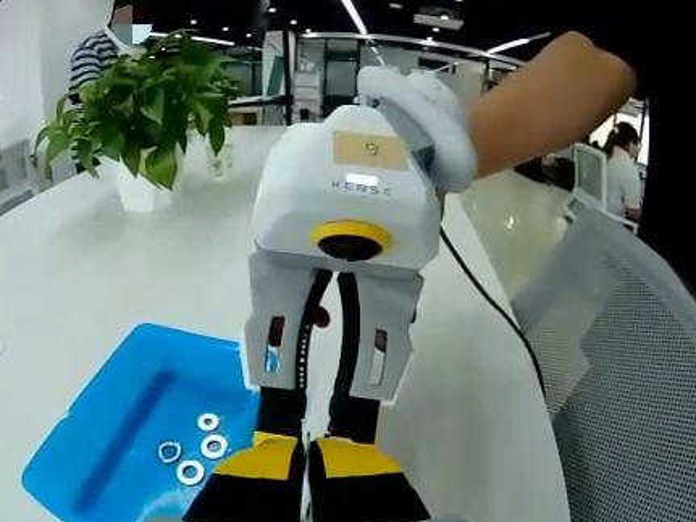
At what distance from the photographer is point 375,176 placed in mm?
105

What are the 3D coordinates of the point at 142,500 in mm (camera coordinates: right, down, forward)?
(-130, 157, 152)

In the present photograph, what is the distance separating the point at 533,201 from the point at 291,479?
14.996 feet

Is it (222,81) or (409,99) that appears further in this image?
(222,81)

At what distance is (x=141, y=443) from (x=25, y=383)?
16.3 cm

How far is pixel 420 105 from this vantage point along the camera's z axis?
11.6 cm

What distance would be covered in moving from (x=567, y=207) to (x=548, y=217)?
1550 millimetres

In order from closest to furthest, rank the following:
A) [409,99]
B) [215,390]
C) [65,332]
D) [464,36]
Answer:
[409,99], [215,390], [65,332], [464,36]

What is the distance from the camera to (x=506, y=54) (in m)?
5.023

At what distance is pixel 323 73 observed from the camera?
574.1 centimetres

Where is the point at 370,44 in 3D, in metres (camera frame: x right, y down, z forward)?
(0.540, -4.002, 5.394)

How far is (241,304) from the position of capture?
35.6cm

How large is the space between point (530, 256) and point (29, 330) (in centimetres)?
287.4

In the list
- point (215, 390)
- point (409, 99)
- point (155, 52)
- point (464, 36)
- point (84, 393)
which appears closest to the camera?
point (409, 99)

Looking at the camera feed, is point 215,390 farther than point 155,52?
No

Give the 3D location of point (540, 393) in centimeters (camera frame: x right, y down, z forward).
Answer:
(19.0, 12.1, 27.3)

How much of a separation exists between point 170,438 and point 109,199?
0.678 meters

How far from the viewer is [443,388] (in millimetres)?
277

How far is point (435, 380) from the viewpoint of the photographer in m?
0.285

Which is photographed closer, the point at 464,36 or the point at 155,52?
the point at 155,52

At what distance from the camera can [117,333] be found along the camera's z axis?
290 mm

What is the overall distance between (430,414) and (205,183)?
69.9 centimetres

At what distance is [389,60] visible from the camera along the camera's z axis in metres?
5.533
